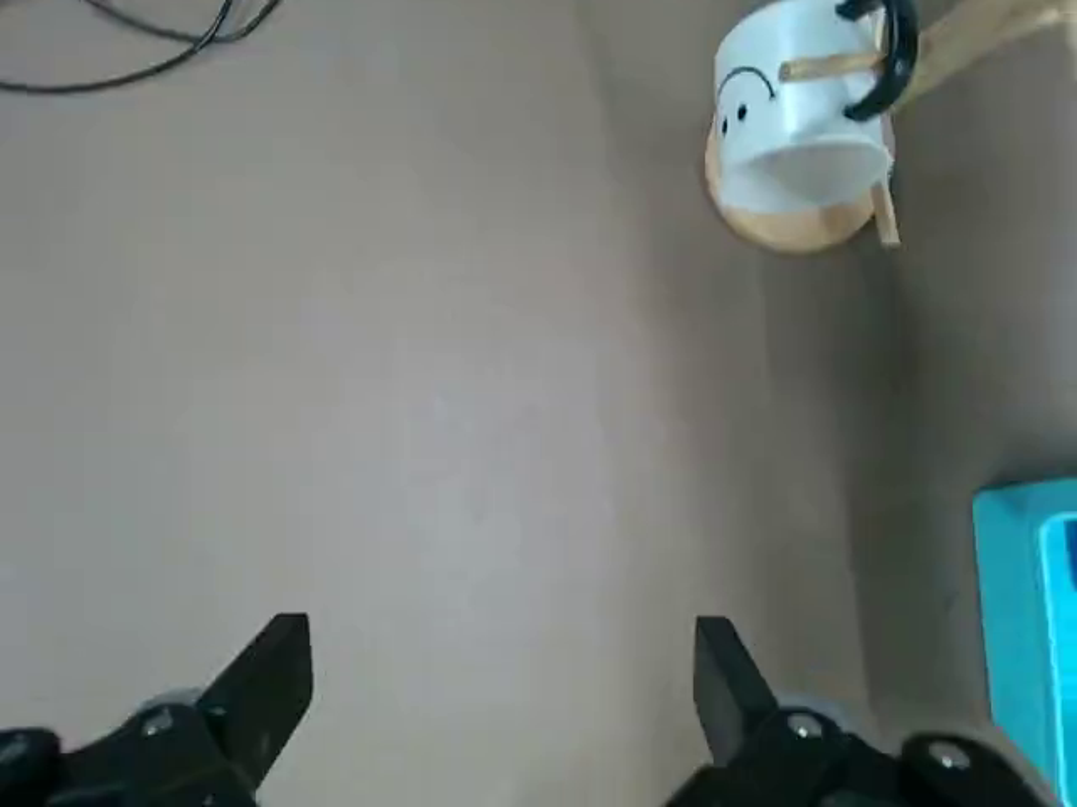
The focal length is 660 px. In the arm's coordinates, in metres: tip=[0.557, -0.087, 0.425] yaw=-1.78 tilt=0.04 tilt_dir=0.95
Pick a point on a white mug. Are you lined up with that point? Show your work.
White mug: at (798, 147)
Spot straight below the gripper: (558, 417)
Gap right in the picture ~ 0.132 m
Gap up in the picture ~ 0.168 m
Picture right, in the arm's axes = (cos(yaw), sin(yaw)) = (cos(-1.78), sin(-1.78)) = (-0.208, -0.978)
Picture up, in the arm's axes = (-sin(yaw), cos(yaw)) = (0.978, -0.208)
Move = gap right * picture right + gap up * picture up = 0.132 * (-0.208, -0.978) + 0.168 * (0.978, -0.208) = (0.137, -0.164) m
Target = tip + move = (0.557, -0.087) + (0.137, -0.164) = (0.694, -0.251) m
Distance to move = sqrt(0.137**2 + (-0.164)**2) = 0.214 m
Lined up (within 0.02 m)? 0.214 >= 0.02, so no
